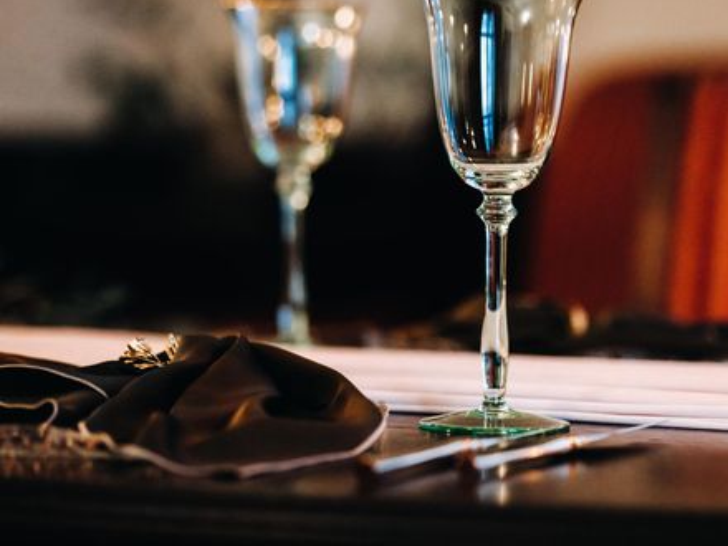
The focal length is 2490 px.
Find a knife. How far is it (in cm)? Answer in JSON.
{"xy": [545, 449], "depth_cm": 101.7}
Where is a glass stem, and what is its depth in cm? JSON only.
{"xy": [495, 300], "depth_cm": 106.6}
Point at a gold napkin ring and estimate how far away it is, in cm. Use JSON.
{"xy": [148, 354], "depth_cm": 109.0}
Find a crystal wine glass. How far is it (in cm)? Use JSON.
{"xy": [293, 108], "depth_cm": 163.7}
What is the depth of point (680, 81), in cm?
208.8
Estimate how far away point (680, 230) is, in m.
2.047
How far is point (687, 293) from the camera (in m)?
2.035
